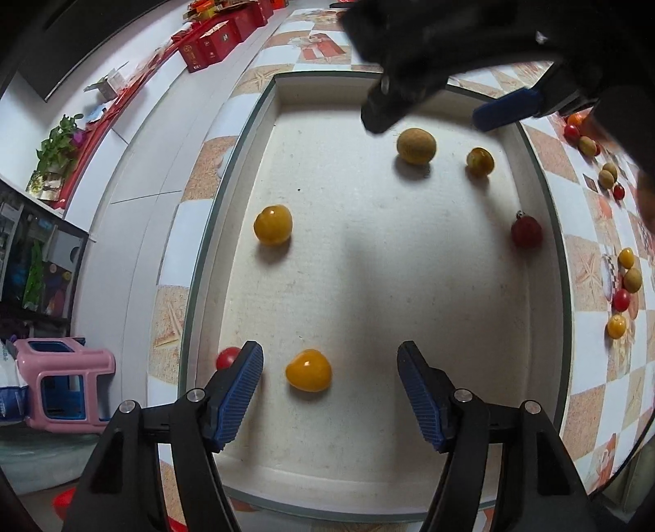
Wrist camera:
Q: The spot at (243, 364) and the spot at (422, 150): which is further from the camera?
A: The spot at (422, 150).
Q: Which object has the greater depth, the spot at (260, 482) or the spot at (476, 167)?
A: The spot at (476, 167).
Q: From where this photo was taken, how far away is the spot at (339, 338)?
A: 5.2 in.
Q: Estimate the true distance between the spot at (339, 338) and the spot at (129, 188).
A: 54.3 in.
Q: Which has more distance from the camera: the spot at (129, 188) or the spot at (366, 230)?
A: The spot at (129, 188).
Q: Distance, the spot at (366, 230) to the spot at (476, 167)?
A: 3.7 in.
